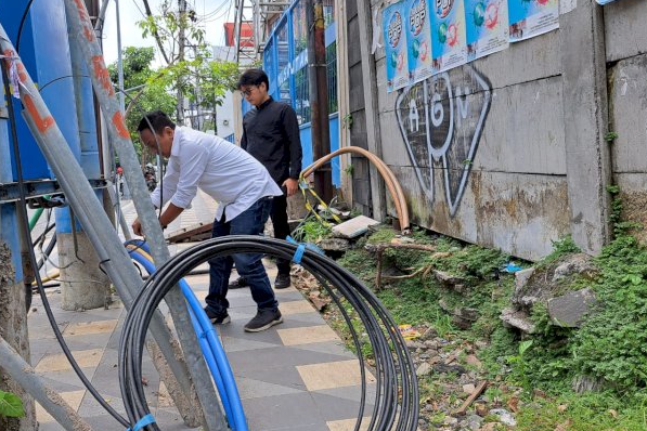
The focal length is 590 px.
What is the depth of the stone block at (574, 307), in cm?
268.6
